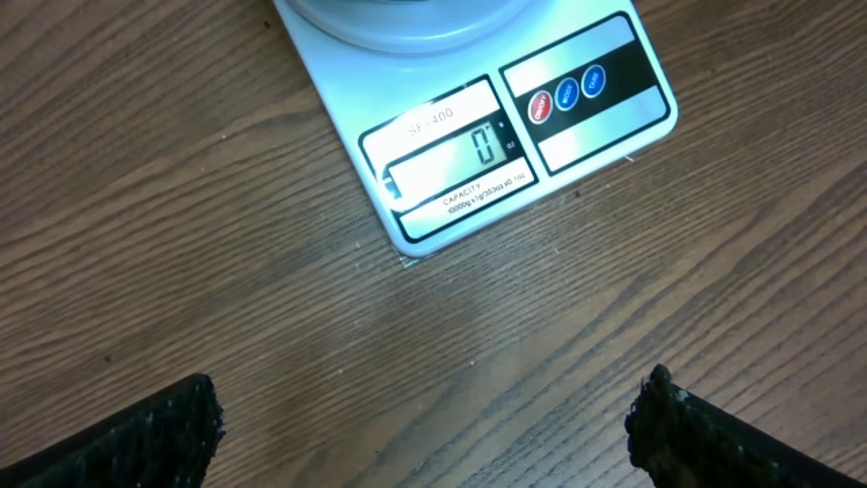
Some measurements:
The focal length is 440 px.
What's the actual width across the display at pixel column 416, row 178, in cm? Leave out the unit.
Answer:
1.9
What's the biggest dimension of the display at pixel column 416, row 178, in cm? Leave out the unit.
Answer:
5.7
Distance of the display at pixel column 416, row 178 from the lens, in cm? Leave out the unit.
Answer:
20.2
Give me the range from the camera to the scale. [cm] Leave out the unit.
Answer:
20.4
